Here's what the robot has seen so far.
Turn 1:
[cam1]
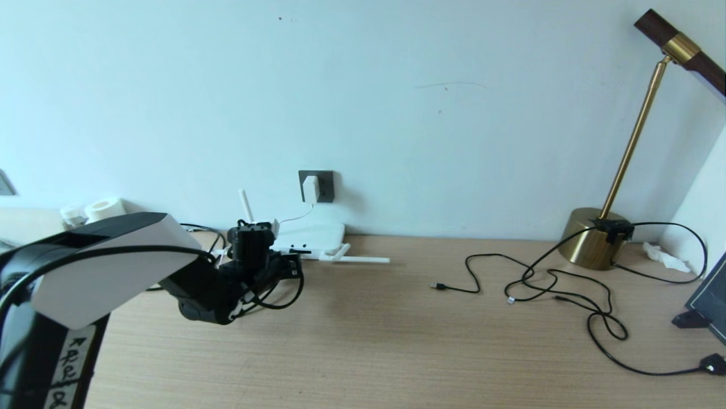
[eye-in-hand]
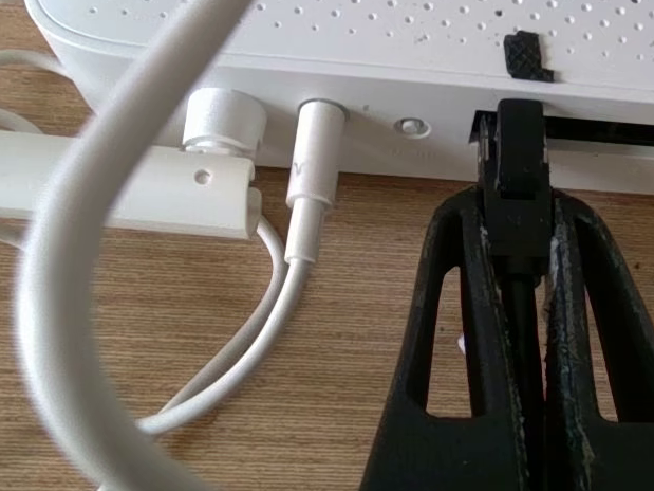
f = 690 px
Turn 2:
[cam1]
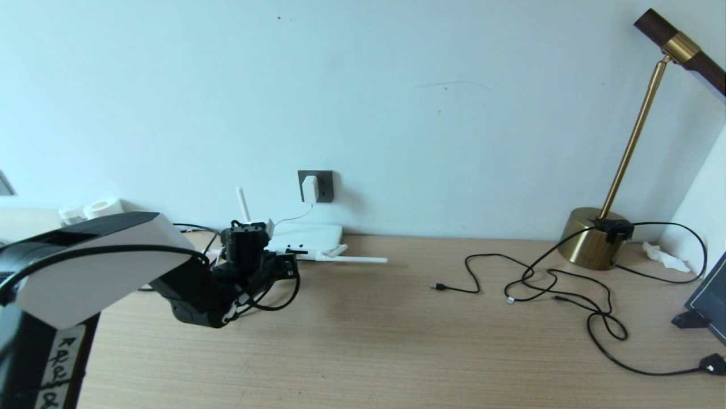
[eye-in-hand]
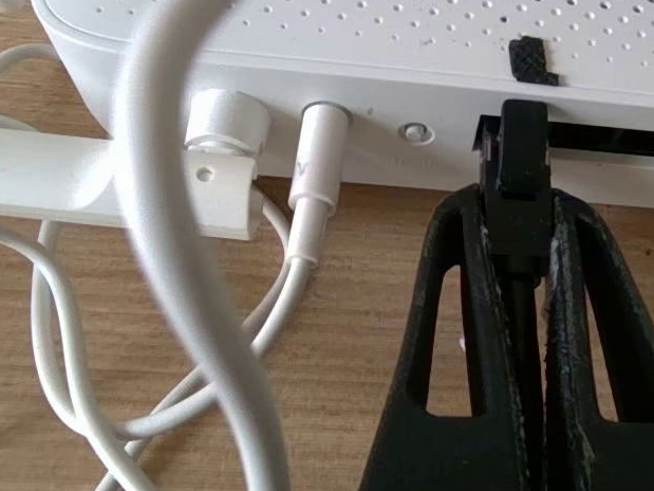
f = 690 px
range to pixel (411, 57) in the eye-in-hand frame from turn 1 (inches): 4.5
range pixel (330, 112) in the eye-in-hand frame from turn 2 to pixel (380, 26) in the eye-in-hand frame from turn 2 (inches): 0.7
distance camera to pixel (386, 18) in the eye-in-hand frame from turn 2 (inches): 4.6
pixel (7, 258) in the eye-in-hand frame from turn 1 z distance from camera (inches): 5.5
